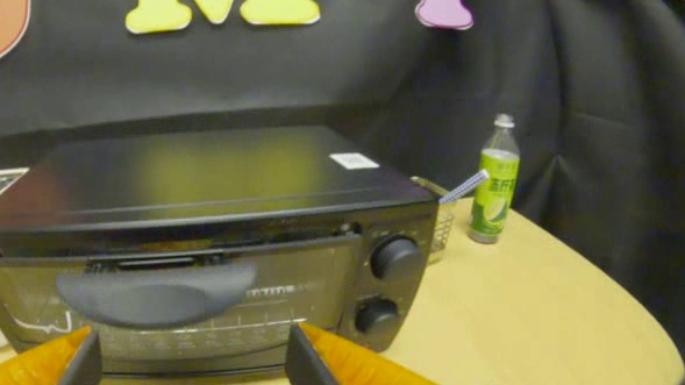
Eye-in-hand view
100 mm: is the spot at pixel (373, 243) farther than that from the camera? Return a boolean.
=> True
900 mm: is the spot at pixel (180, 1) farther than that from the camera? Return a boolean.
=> False
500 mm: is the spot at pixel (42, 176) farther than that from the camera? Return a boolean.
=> False
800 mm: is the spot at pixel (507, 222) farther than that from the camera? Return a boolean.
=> False
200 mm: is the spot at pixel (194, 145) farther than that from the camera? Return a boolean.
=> True
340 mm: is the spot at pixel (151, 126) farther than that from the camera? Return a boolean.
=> True
